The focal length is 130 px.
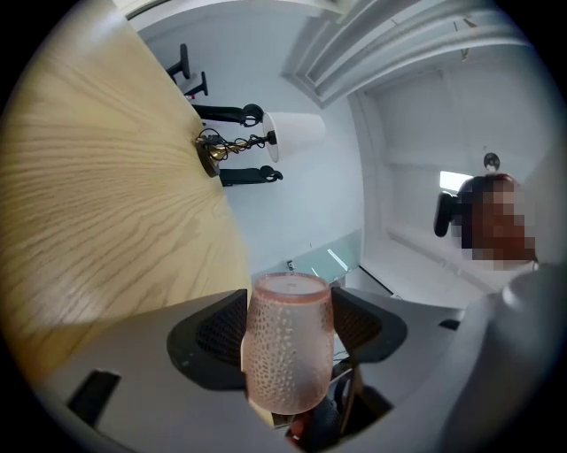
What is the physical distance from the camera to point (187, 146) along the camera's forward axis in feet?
0.734

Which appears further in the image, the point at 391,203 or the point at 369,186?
the point at 391,203

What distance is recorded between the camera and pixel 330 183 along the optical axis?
170.6cm

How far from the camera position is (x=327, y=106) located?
1285 millimetres

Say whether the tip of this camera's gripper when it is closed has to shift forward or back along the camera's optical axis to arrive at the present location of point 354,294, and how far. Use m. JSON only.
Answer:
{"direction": "back", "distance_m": 0.039}

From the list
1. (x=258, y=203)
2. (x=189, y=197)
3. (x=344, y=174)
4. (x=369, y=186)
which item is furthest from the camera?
(x=369, y=186)

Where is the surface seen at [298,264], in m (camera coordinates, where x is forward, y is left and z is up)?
(1.955, -0.181, -0.609)

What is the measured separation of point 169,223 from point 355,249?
2.563 m

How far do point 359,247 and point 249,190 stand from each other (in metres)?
2.084

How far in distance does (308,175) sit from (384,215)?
6.493ft

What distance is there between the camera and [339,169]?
1679mm

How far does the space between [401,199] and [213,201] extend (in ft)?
9.919

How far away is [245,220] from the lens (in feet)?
5.030

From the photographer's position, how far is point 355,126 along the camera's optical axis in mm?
1594

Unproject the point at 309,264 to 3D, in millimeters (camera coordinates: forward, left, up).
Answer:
(2012, -366, -615)

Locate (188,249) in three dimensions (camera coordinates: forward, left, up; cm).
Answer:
(14.8, 12.6, -3.1)

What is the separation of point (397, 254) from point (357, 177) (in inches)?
70.02

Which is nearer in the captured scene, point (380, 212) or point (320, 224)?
point (320, 224)

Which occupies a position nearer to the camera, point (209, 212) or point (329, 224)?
point (209, 212)

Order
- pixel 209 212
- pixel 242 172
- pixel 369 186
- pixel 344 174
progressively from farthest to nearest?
pixel 369 186, pixel 344 174, pixel 242 172, pixel 209 212

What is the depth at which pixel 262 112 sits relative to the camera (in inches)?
30.85

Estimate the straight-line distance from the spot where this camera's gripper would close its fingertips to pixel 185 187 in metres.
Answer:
0.222

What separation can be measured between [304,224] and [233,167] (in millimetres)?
1110

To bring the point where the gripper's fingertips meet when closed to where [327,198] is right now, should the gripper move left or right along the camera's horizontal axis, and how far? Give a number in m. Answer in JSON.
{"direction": "right", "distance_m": 0.555}

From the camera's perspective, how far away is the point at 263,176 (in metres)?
1.149

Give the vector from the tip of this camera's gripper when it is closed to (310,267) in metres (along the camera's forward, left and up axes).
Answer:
(1.931, -0.379, -0.630)

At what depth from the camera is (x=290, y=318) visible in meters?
0.068
